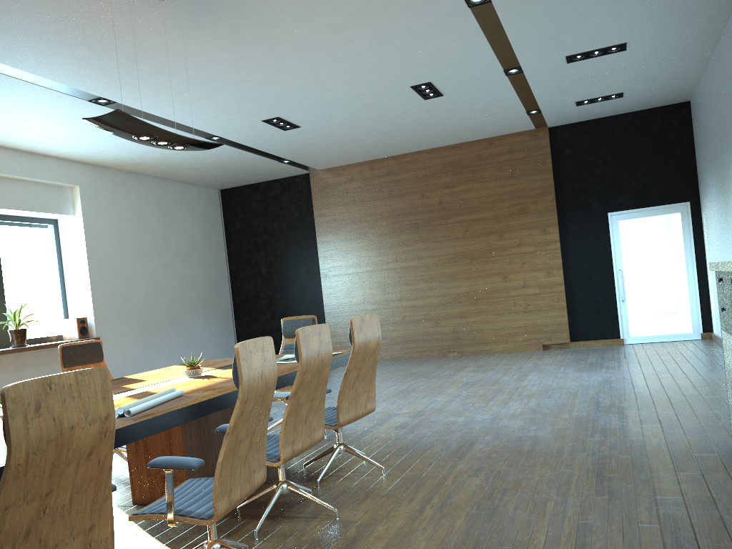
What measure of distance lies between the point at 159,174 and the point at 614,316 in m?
8.07

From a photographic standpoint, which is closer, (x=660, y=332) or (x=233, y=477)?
(x=233, y=477)

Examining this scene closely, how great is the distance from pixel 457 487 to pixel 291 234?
29.7ft

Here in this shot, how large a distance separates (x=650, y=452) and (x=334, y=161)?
842cm

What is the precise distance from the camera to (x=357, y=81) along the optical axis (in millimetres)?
7282

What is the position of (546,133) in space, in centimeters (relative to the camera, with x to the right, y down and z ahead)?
(300, -283, 1052)

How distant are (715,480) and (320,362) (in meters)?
2.36

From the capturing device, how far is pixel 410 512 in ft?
11.8

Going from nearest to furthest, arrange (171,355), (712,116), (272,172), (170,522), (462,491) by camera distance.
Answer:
(170,522) < (462,491) < (712,116) < (171,355) < (272,172)

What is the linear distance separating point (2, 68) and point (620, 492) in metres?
6.27

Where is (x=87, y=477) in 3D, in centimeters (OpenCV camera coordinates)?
(-93, 58, 211)

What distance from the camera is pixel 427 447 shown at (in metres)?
5.06

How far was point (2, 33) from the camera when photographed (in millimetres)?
5205

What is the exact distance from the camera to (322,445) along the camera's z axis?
5.50 metres

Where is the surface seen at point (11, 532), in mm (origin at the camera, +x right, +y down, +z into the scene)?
(-1050, 679, 1878)

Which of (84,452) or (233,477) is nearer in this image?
(84,452)

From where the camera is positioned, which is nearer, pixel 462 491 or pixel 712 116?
pixel 462 491

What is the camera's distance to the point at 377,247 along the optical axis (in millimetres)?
11694

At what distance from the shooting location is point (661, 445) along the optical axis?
4405mm

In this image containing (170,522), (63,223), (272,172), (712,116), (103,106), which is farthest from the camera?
(272,172)

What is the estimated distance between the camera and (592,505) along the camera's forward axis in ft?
11.3

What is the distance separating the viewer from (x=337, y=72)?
6933mm

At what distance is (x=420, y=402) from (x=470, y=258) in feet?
15.2
